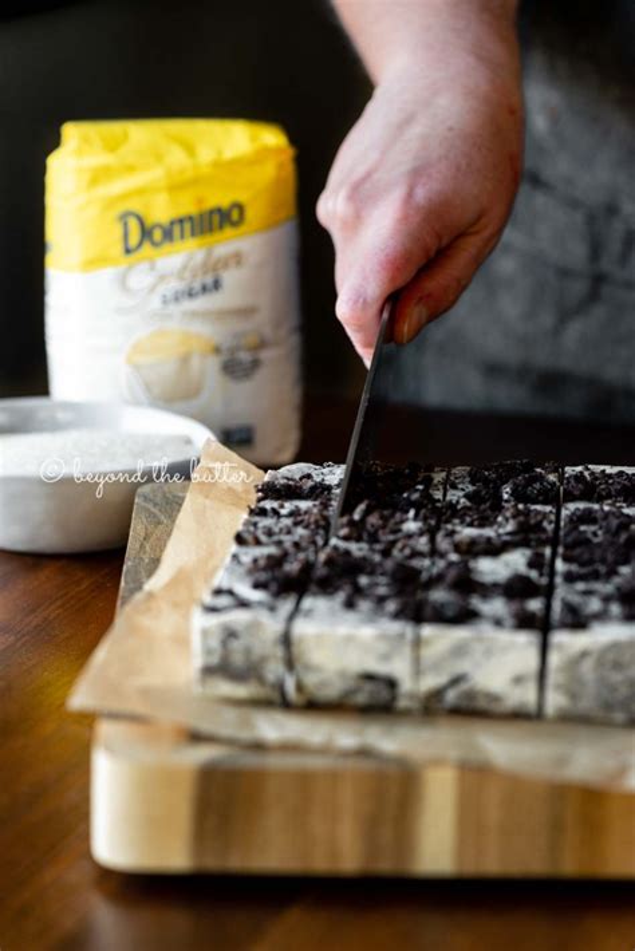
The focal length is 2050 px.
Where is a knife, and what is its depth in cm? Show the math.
Pixel: (366, 415)
Endpoints: (334, 533), (393, 295)
Span in the image = √((393 - 334)² + (533 - 295)²) = 245 px
Actual span ≈ 10.9 cm
Distance from the camera = focal length · actual span / span in the image = 2050 · 10.9 / 245 = 91.2 cm
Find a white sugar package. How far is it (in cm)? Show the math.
Pixel: (177, 275)
Endpoints: (126, 122), (247, 457)
Span in the image = √((247 - 126)² + (457 - 122)²) = 356 px
Actual span ≈ 19.6 cm
Distance from the camera = focal length · actual span / span in the image = 2050 · 19.6 / 356 = 112.9 cm
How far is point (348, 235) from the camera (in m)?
1.043
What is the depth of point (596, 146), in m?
1.237
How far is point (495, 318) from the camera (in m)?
1.326
